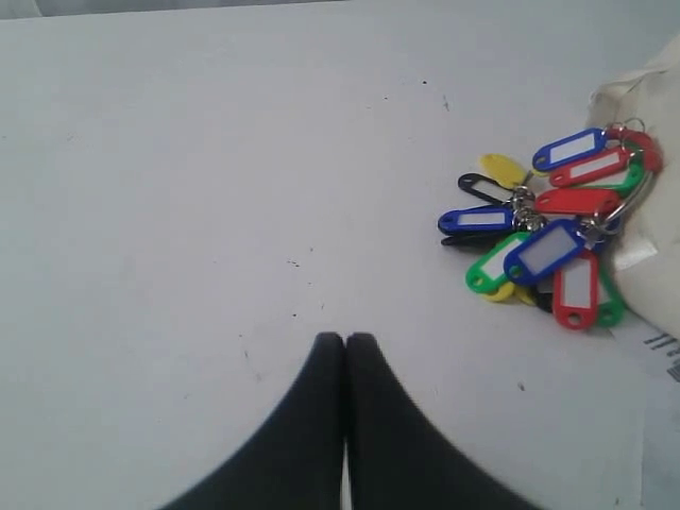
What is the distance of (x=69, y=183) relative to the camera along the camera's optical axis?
39.2 cm

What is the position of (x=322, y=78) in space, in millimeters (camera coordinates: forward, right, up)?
(506, -15, 148)

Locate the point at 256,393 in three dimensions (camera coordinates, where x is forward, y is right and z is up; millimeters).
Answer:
(253, -39, -78)

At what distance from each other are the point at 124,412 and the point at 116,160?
230mm

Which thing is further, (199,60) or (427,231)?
(199,60)

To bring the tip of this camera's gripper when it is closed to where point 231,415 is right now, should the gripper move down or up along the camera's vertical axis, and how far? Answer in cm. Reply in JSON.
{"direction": "down", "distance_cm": 5.4}

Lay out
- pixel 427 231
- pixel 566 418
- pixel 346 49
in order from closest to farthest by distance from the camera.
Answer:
pixel 566 418, pixel 427 231, pixel 346 49

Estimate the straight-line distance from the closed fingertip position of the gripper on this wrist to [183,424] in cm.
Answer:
15.4

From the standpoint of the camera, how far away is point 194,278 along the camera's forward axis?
312 mm

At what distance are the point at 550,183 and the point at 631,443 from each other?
0.512 feet

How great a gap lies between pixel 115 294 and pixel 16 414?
3.07 inches

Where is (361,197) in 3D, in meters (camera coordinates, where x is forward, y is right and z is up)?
(0.364, 0.017, 0.024)

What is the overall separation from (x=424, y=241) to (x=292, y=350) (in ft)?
0.365

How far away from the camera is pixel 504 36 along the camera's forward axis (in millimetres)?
549

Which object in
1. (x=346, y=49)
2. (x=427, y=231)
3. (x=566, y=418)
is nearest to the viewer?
(x=566, y=418)

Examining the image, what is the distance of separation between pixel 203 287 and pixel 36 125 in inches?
10.68

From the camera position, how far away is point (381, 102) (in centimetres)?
46.3

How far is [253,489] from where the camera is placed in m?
0.063

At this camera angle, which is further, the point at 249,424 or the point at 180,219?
the point at 180,219

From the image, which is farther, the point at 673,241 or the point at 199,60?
the point at 199,60

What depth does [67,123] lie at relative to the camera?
1.518 ft

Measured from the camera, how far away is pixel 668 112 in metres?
0.312

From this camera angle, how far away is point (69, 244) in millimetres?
339

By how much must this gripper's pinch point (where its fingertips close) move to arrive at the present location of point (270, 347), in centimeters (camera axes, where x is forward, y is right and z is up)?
(15.3, -3.7, -2.9)

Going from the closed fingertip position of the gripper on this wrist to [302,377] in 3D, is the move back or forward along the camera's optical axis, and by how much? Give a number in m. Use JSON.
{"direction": "back", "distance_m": 0.025}

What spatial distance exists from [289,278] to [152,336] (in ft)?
0.265

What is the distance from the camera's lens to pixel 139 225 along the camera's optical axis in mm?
351
